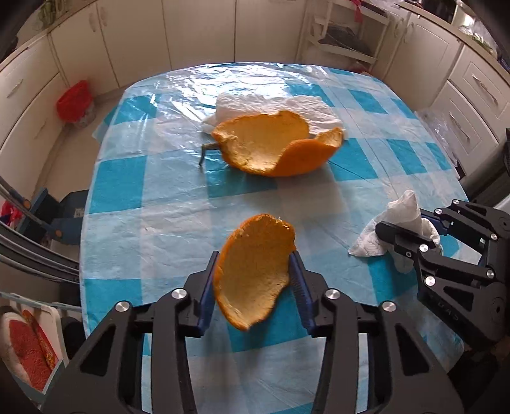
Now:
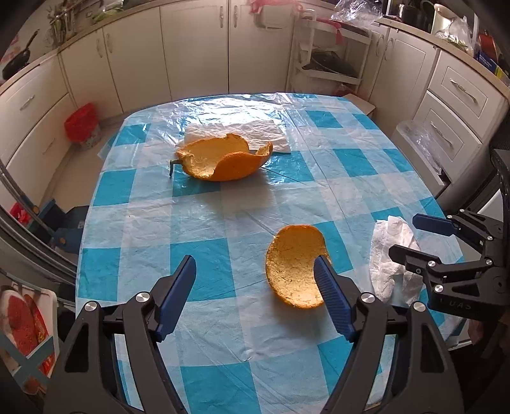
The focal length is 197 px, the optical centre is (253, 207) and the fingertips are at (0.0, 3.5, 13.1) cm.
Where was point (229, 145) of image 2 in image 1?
[281, 125]
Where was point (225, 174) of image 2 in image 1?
[288, 169]
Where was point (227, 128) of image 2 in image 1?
[270, 102]
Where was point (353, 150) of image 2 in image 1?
[403, 142]
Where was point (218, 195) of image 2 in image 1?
[276, 197]
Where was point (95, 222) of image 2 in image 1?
[97, 239]
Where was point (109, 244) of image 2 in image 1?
[122, 273]
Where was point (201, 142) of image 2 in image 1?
[244, 120]
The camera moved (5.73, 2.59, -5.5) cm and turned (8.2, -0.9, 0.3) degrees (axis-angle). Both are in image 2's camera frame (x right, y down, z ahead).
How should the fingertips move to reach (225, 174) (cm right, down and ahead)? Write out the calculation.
Match in image 1: (288, 169)
Lens distortion: small
Corrected for the turn = (288, 169) rotated by (-8.2, 0.9, -0.3) degrees = (290, 197)
Parallax in x = 290 - 225 = 65 px
Pixels from centre = 290 - 253 = 37 px
Depth = (focal length × move right - pixels from centre × move ahead) / parallax = (197 × 5.73 - 37 × (-5.5)) / 65 = (1128.81 - (-203.5)) / 65 = 1332.31 / 65 = 20.5 cm
Right of the camera = (x - centre x) × depth / focal length = (225 - 253) × 20.5 / 197 = -2.9 cm
Down from the camera = (y - centre y) × depth / focal length = (174 - 207) × 20.5 / 197 = -3.4 cm
From the fingertips = (right, down, depth) - fingertips = (-2.9, -3.4, 20.5) - (0.0, 3.5, 13.1) = (-2.9, -6.9, 7.4) cm
Is that point where the fingertips would close? no
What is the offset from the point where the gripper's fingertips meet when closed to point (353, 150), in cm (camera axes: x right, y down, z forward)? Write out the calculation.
Match in image 1: (403, 142)
Lens distortion: too large to triangulate
Depth ≈ 26.7 cm
Right of the camera ≈ 15.4 cm
Down from the camera ≈ -8.8 cm
From the fingertips = (right, down, depth) - fingertips = (15.4, -8.8, 26.7) - (0.0, 3.5, 13.1) = (15.4, -12.3, 13.6) cm
Is that point where the fingertips would close? no
